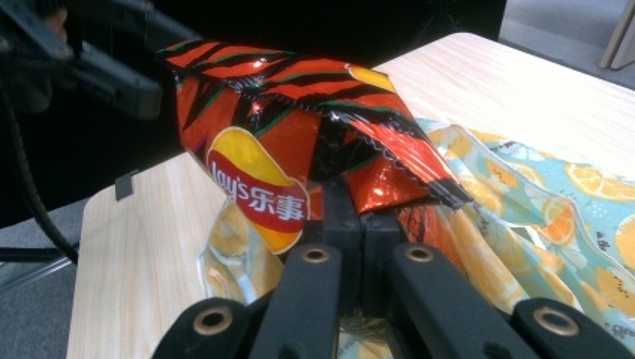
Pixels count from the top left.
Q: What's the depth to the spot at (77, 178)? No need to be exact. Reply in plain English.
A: That's 1169 millimetres.
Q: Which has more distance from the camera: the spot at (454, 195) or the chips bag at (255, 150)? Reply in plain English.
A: The chips bag at (255, 150), it's more distant.
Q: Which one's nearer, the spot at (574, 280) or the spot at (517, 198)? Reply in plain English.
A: It's the spot at (574, 280).
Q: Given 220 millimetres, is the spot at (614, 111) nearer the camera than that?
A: No.
